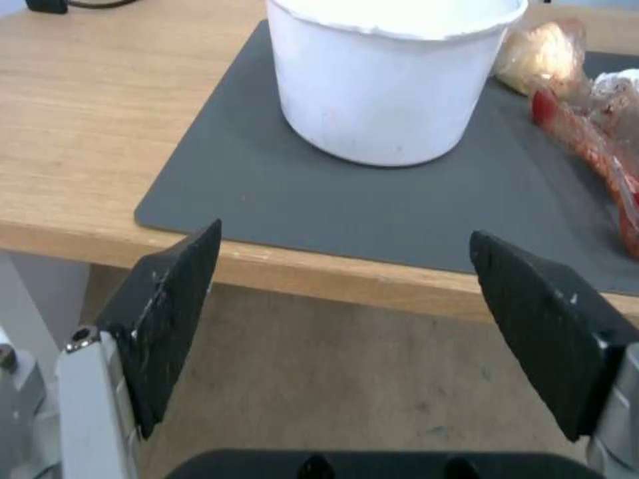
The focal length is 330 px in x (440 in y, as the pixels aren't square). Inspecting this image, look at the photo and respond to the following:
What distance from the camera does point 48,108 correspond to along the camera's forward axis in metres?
0.315

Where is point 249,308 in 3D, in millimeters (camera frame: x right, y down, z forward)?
(-243, 183, 1169)

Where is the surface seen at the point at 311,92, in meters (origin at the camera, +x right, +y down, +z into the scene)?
(-0.004, -0.085, 0.249)

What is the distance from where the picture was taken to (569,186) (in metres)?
0.271

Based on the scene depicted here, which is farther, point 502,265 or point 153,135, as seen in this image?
point 153,135

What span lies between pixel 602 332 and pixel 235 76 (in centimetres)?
37.1

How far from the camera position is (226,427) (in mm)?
911

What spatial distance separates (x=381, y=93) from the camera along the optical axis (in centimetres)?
22.8

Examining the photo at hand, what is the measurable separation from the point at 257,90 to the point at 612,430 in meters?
0.345

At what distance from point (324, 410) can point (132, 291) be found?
0.929 meters

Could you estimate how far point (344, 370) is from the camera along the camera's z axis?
3.327 feet

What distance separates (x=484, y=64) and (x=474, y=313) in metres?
0.140

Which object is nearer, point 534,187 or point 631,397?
point 631,397

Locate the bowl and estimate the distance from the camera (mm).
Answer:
[386,80], 222 mm

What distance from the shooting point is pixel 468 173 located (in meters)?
0.276

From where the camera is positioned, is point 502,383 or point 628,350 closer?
point 628,350

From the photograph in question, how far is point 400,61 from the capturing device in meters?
0.212

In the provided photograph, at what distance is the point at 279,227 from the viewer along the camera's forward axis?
22.7cm
